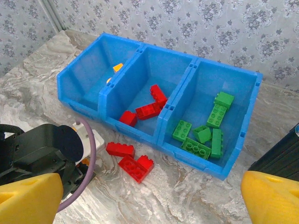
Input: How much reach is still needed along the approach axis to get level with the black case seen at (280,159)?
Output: 5.8 inches
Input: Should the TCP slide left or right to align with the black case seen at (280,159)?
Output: Right
